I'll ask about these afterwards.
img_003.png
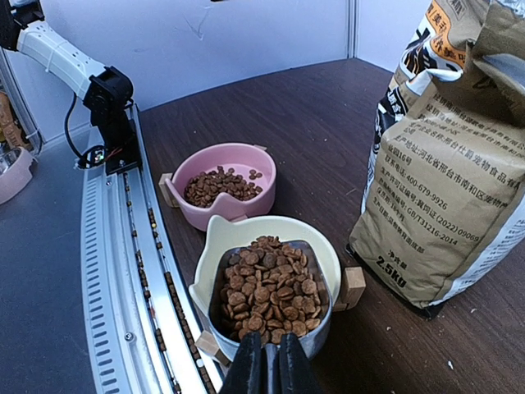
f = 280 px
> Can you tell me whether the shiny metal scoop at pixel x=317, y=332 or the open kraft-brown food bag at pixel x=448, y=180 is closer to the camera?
The shiny metal scoop.
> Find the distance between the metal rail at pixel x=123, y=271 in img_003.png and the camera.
29.5 centimetres.
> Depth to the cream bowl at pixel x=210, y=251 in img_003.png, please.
25.0 centimetres.
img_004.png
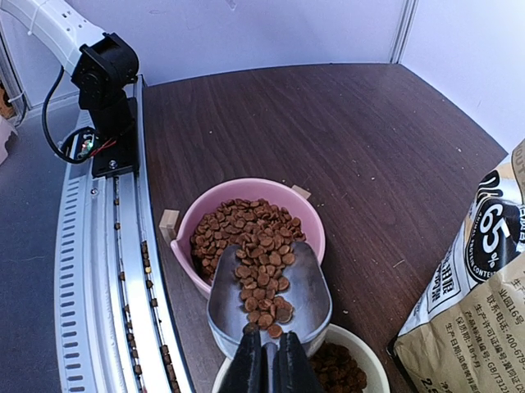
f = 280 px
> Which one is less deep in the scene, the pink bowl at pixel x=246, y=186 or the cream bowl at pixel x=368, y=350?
The cream bowl.
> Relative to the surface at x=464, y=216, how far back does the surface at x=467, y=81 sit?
20.2 centimetres.
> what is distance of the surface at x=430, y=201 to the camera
34.6 centimetres.
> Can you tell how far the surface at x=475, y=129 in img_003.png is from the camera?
15.9 centimetres.
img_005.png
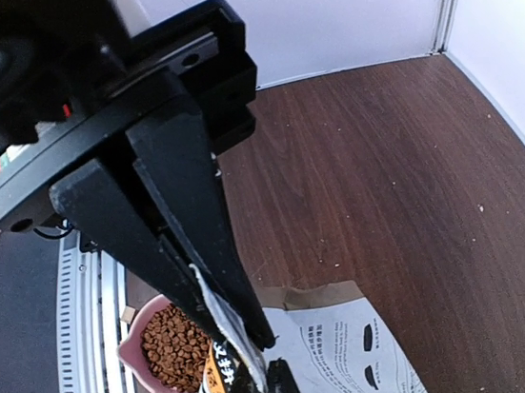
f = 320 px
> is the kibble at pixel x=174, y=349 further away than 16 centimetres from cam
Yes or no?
Yes.
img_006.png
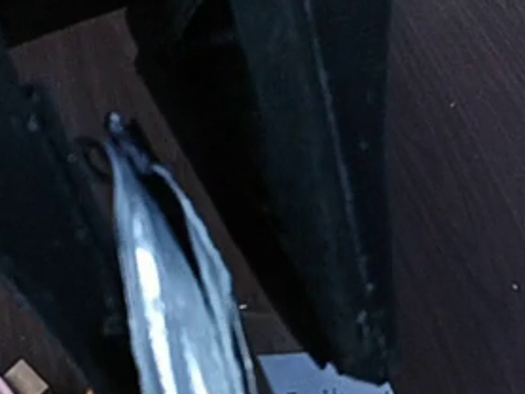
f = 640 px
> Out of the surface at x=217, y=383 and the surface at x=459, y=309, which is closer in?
The surface at x=217, y=383.
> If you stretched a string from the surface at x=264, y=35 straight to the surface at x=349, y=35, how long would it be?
1.0 centimetres.
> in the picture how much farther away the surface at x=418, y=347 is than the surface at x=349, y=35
33.0 centimetres.
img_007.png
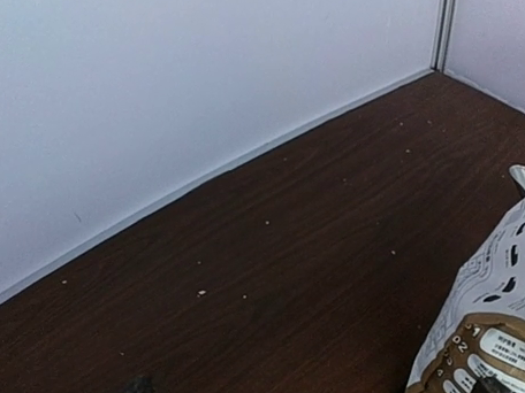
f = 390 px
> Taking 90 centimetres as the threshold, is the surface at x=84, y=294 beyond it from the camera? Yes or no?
No.
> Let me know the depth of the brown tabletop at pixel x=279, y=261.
49.5 centimetres.
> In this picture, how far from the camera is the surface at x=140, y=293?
48.0 centimetres.
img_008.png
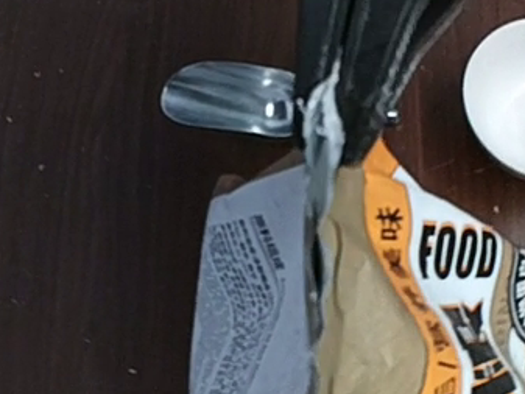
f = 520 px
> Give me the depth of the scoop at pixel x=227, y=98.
38.3 centimetres.
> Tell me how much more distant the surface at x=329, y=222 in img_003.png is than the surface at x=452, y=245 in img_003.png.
15.8 centimetres.
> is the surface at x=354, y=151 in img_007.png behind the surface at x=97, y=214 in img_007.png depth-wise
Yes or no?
Yes.
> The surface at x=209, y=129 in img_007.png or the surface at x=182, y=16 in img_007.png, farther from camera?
The surface at x=209, y=129 in img_007.png.
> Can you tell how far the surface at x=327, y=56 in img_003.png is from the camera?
83.4 centimetres.
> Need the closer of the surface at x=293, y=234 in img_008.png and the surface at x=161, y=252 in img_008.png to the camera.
The surface at x=293, y=234 in img_008.png.
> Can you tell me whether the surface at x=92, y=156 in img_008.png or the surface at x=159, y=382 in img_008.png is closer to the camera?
The surface at x=159, y=382 in img_008.png.
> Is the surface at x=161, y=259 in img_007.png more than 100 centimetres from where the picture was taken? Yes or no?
No.
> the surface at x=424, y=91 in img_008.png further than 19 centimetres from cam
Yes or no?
Yes.
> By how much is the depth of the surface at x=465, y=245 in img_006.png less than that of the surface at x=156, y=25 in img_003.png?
11.6 centimetres.
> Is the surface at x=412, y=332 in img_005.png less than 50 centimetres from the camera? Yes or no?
Yes.
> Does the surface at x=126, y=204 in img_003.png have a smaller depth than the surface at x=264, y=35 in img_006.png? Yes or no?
No.
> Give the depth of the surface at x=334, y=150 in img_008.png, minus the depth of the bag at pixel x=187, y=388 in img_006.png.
4.1 centimetres.
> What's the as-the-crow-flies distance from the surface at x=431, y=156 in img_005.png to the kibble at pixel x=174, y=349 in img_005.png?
45.2 centimetres.
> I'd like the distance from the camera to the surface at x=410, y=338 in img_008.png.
13.0 centimetres.
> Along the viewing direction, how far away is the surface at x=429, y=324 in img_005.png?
33.5 centimetres.
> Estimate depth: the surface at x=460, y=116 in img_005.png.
49.8 centimetres.
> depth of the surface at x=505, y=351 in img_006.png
40.8 centimetres.
